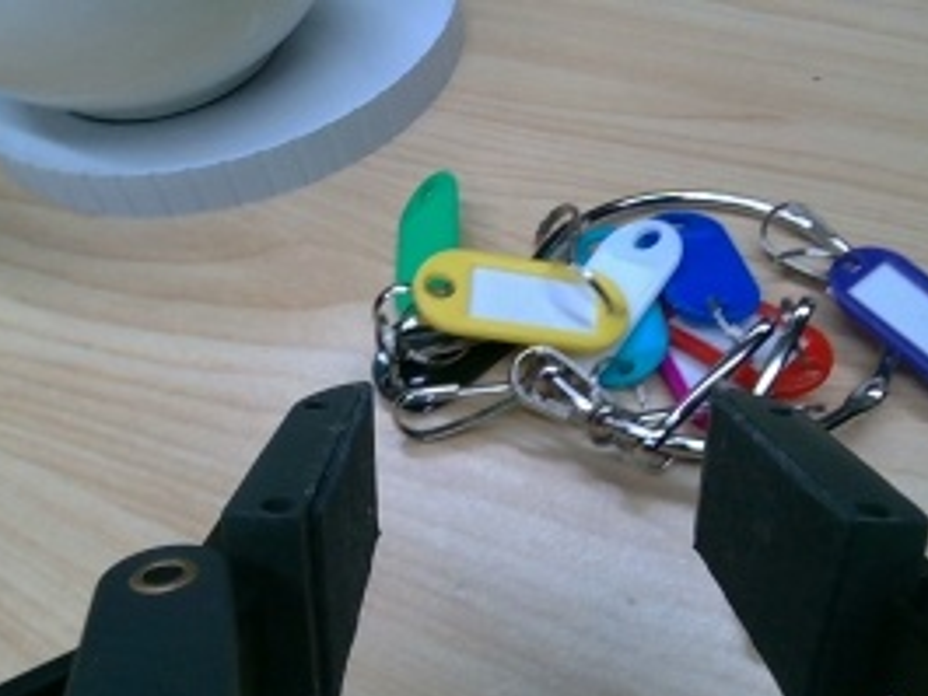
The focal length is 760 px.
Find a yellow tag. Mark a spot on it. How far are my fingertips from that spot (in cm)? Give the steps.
Where the fingertips would meet: at (538, 463), depth ≈ 11.2 cm
Yellow tag: at (488, 295), depth ≈ 16.6 cm
Ahead = object depth − fingertip depth = 16.6 − 11.2 = 5.4 cm
Right of the fingertips ≈ -0.7 cm
Down from the fingertips ≈ -3.3 cm
Straight-line distance = √(ahead² + right² + down²) = √(5.4² + (-0.7)² + (-3.3)²) = 6.4 cm
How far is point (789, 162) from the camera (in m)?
0.212
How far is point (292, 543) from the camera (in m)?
0.072
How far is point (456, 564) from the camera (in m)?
0.156
